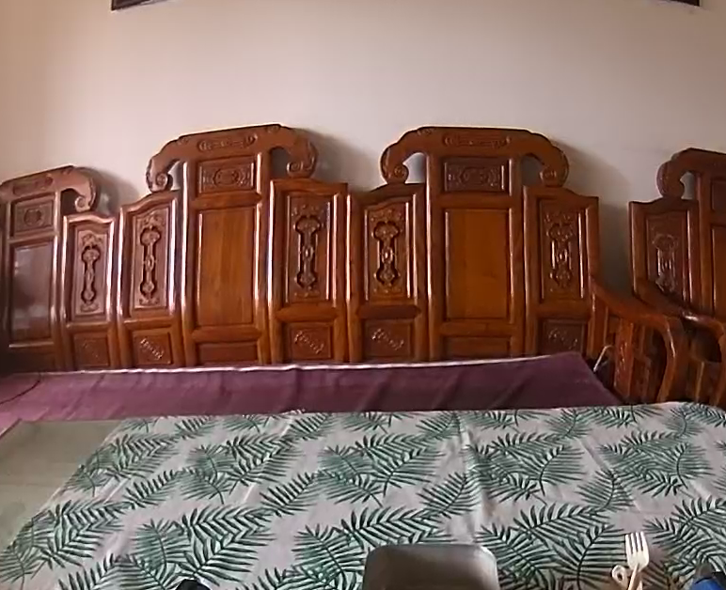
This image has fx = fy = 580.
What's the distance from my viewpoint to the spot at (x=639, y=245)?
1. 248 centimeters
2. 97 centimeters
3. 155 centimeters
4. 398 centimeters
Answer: 3. 155 centimeters
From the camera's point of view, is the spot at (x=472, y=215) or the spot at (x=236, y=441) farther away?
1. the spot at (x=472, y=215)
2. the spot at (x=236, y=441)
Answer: 1. the spot at (x=472, y=215)
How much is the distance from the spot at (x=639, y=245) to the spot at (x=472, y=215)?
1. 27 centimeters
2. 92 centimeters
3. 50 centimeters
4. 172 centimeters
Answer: 3. 50 centimeters
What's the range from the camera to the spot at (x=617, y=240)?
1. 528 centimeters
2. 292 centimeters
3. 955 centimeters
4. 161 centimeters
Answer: 4. 161 centimeters
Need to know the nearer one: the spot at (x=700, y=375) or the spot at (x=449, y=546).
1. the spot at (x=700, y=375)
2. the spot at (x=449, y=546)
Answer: 2. the spot at (x=449, y=546)
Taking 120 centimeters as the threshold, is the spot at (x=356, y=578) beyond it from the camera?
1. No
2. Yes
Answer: 1. No
